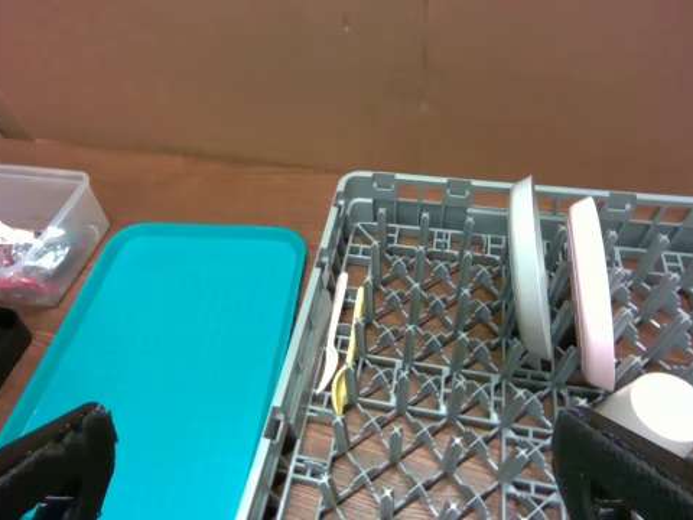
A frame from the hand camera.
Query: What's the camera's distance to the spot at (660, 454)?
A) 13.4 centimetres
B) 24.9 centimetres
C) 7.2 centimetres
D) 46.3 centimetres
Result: C
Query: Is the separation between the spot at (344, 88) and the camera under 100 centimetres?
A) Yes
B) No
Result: A
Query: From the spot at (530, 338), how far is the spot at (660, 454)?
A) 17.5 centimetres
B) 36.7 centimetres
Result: B
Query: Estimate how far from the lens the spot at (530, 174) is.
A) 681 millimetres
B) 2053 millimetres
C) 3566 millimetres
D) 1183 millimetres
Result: A
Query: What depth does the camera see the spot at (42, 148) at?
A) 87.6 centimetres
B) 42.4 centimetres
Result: A
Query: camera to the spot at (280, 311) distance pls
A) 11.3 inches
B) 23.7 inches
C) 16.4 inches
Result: B
